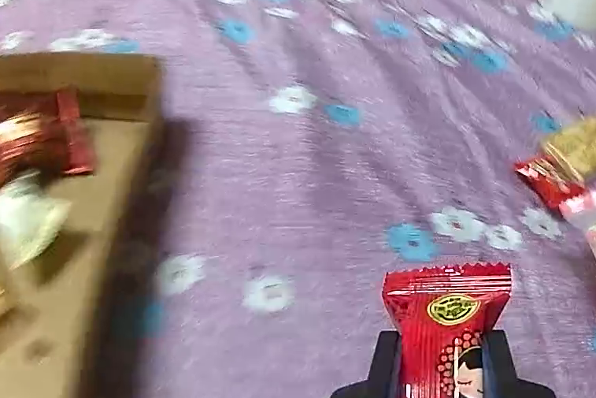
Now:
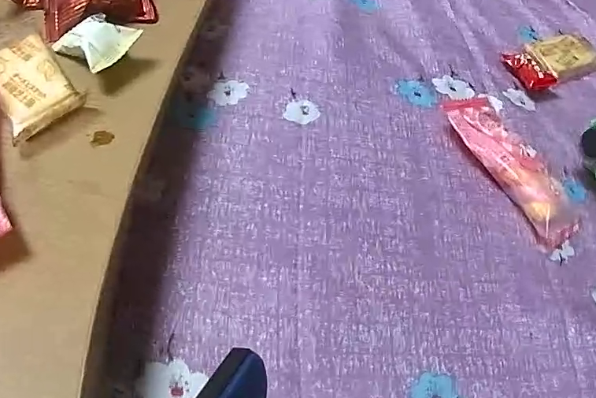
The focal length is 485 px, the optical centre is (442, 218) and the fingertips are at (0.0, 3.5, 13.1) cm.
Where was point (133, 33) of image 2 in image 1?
[58, 205]
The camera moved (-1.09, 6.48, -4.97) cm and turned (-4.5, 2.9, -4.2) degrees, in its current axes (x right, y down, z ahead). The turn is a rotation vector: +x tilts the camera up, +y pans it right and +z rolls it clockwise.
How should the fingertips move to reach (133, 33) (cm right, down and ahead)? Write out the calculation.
Match in image 1: (58, 205)
Lens distortion: too large to triangulate
Depth by eye ≈ 19.2 cm
Right of the camera ≈ -15.3 cm
Down from the camera ≈ -9.2 cm
Offset = (right, down, depth) - fingertips = (-15.3, -9.2, 19.2) - (0.0, 3.5, 13.1) = (-15.3, -12.7, 6.1) cm
Between the fingers? no
